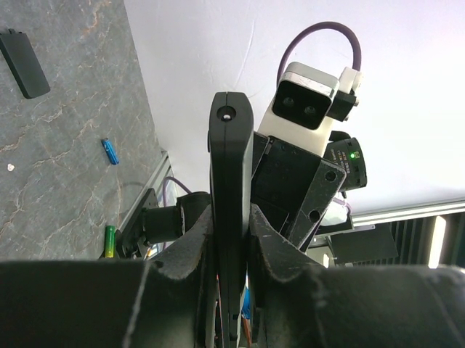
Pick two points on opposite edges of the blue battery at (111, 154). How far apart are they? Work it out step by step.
Actual size ≈ 4.1 cm
Edges: (104, 139), (116, 164)
Size in the image = √((116 - 104)² + (164 - 139)²) = 28 px
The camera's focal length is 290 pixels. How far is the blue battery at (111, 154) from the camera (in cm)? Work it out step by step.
Depth = focal length · actual size / size in the image = 290 · 4.1 / 28 = 42.5 cm
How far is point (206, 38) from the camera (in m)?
0.663
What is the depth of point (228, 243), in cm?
10.5
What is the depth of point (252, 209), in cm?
13.9
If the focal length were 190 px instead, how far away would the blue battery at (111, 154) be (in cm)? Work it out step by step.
Depth = focal length · actual size / size in the image = 190 · 4.1 / 28 = 27.8 cm
